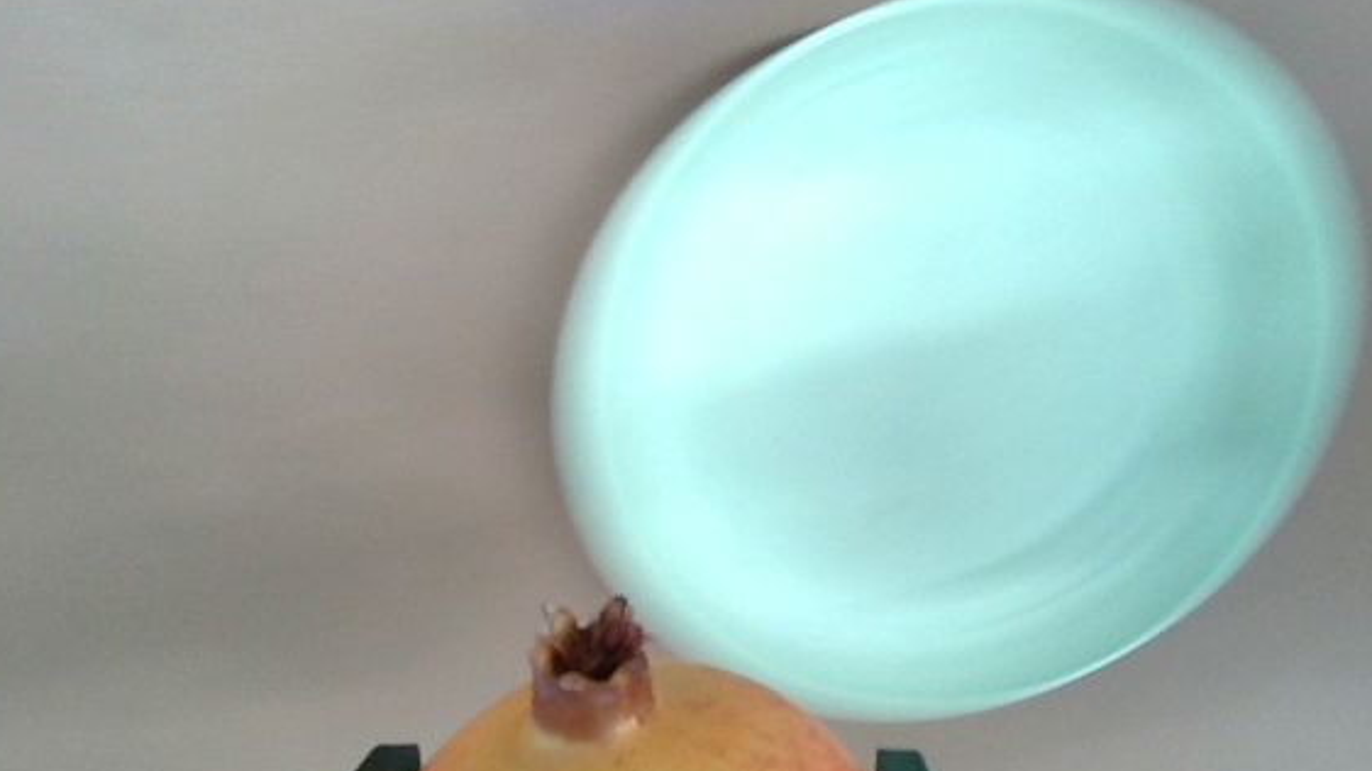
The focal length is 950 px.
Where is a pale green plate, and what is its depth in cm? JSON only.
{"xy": [958, 350], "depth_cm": 28.7}
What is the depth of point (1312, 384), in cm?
28.1
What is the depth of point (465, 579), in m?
0.313
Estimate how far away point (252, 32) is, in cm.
24.1
